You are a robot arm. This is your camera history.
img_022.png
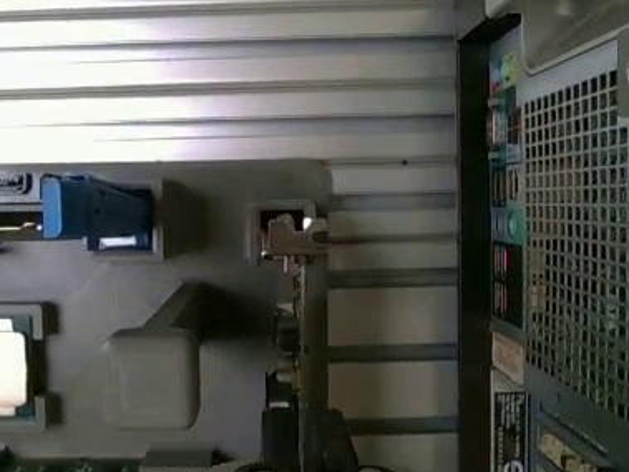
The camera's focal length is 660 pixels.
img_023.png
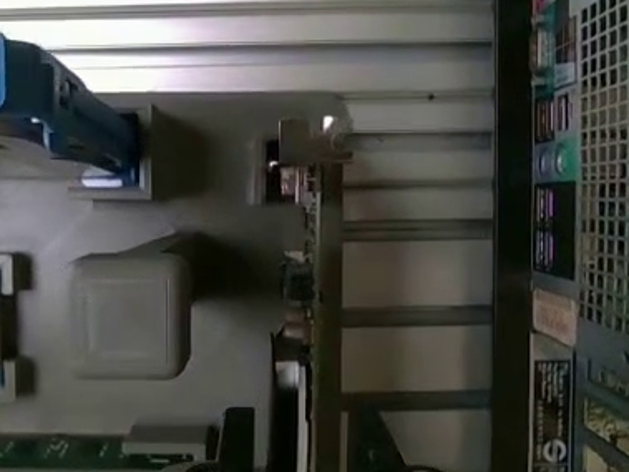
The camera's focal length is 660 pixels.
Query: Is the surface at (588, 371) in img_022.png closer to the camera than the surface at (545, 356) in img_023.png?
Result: yes
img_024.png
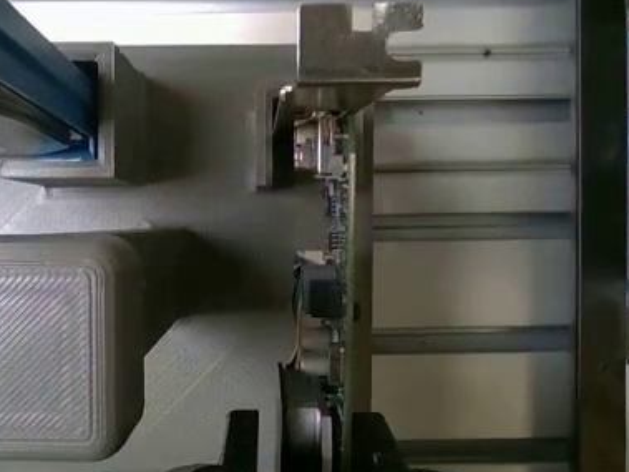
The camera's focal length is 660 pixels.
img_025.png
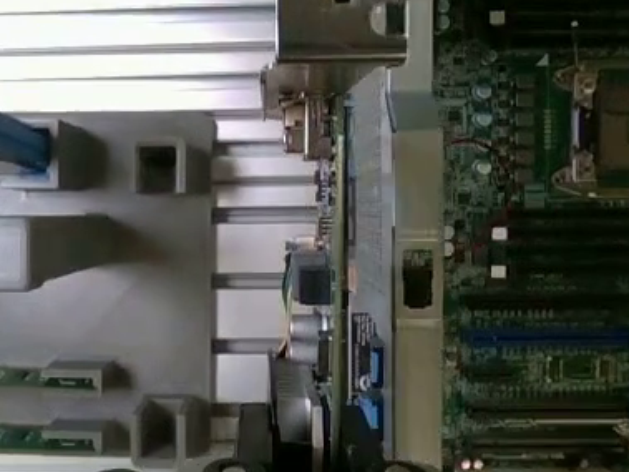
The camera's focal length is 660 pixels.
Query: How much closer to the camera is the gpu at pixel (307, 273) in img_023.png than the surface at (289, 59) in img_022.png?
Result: 11.5 centimeters
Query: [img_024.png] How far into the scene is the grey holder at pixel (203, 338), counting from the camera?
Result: 22.0 centimeters
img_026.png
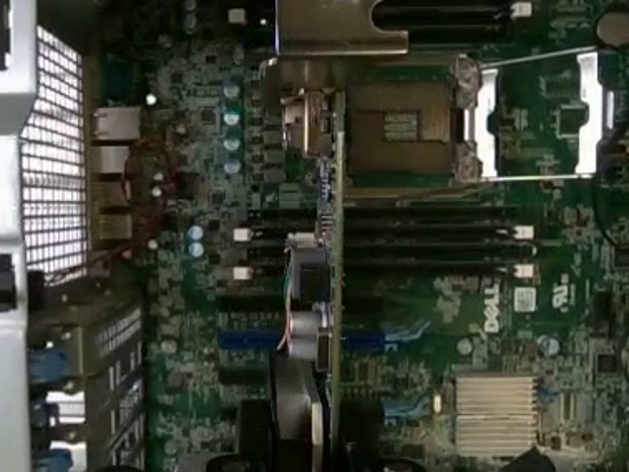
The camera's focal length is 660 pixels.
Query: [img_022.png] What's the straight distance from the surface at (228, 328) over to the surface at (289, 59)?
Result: 14.2 centimeters
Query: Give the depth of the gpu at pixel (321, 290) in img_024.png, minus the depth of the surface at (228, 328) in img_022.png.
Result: -18.2 centimeters
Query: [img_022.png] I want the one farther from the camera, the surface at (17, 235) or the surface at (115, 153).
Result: the surface at (115, 153)
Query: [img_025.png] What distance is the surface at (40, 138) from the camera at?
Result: 33.4 centimeters
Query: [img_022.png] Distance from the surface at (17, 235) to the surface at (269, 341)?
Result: 17.8 centimeters
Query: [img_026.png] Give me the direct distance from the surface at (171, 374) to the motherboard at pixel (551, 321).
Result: 21.1 centimeters
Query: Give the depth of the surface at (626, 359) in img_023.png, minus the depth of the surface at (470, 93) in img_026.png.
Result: -13.9 centimeters
